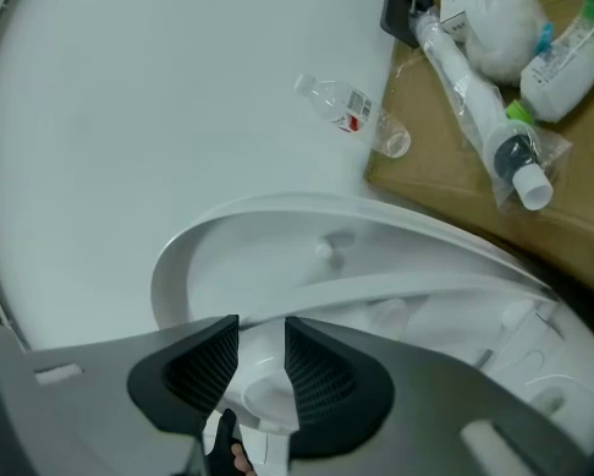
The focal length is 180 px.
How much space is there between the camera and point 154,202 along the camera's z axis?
34.9 cm

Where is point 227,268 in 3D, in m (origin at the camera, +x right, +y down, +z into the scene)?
(-0.073, 0.033, 0.185)

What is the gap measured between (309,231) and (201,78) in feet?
1.32

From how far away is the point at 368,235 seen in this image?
164 mm

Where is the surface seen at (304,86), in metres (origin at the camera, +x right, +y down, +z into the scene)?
(0.019, -0.226, 0.228)

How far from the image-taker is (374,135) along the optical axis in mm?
292

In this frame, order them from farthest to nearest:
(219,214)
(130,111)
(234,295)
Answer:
(130,111)
(234,295)
(219,214)

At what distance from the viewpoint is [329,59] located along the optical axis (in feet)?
1.01

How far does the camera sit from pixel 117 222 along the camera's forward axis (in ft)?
1.12

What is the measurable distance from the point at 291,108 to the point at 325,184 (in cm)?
18.2

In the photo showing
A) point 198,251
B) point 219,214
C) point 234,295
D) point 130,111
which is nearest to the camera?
point 219,214

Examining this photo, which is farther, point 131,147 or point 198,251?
point 131,147

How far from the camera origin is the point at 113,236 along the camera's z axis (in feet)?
1.15

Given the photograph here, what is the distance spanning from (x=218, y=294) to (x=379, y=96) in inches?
20.47

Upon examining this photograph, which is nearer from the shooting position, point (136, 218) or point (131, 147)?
point (131, 147)

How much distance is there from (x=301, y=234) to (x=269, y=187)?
26.1 cm

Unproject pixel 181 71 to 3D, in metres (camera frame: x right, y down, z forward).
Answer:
(-0.233, -0.357, 0.255)

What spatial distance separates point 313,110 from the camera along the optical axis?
34.8cm

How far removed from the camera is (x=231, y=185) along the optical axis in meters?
0.37

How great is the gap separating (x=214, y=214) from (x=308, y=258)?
0.10 m

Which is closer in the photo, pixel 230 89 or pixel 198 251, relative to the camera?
pixel 198 251

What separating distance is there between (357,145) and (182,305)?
1.507 feet

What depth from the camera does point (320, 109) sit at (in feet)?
0.83
